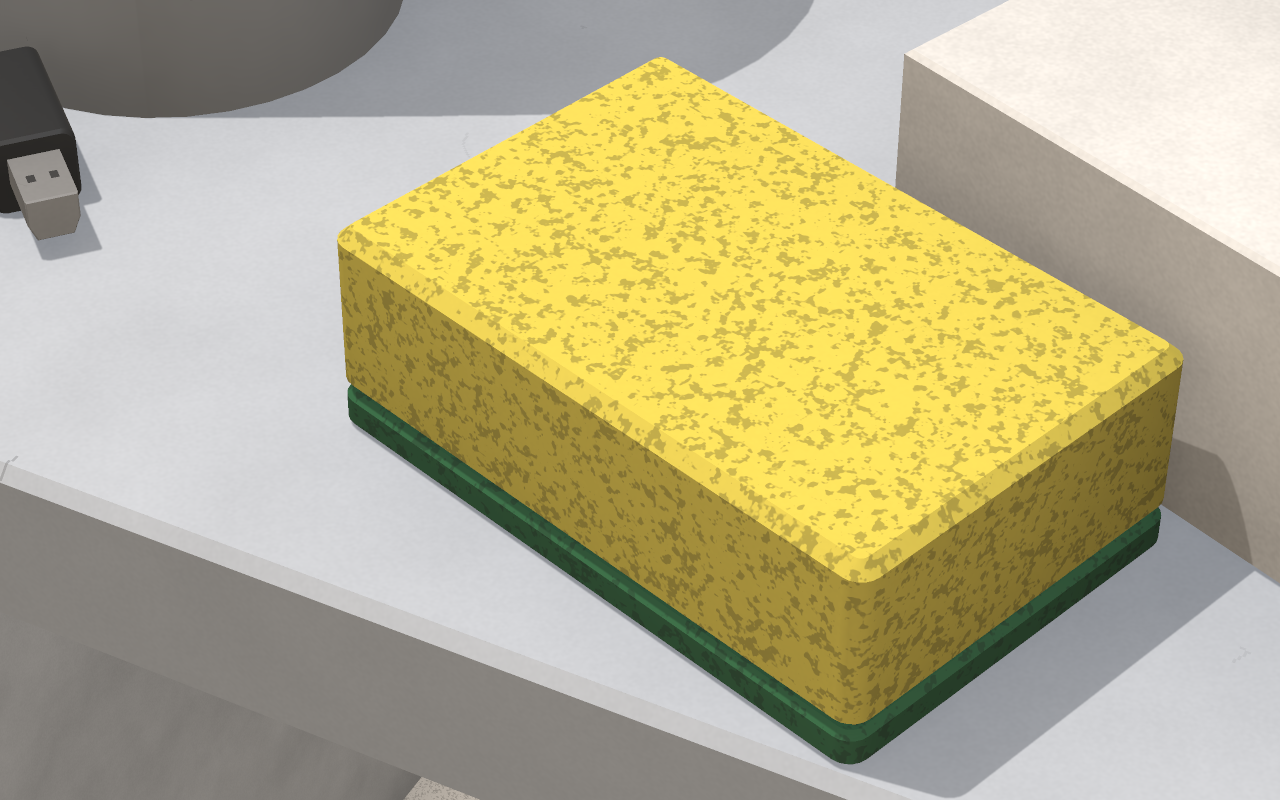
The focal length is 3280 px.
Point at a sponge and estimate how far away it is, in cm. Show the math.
Pixel: (759, 400)
Edge pixels: (455, 167), (1075, 603)
Apparent size = √((1075 − 455)² + (603 − 167)²) = 758 px
True size ≈ 10.2 cm
Depth = focal length × true size / apparent size = 3280 × 10.2 / 758 = 44.1 cm
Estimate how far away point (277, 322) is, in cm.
47.5
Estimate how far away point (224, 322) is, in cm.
47.5
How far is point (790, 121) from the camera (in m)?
0.516
